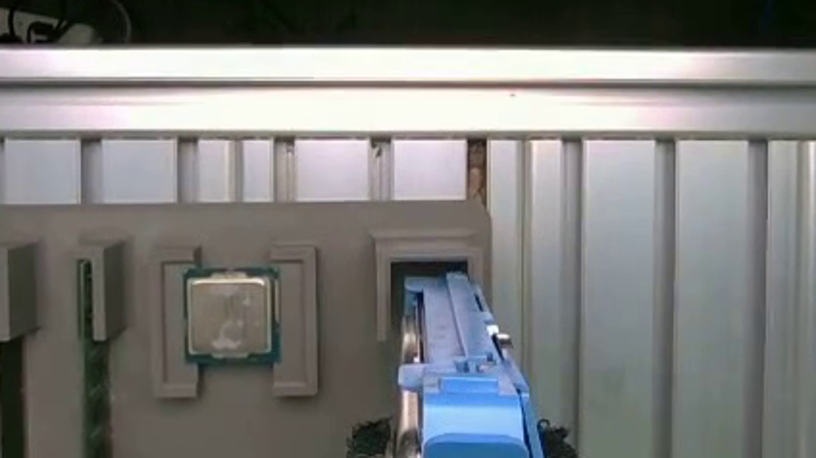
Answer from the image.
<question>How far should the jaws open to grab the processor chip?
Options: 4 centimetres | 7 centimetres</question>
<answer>4 centimetres</answer>
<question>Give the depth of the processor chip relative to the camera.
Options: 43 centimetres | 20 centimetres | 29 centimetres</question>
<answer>29 centimetres</answer>
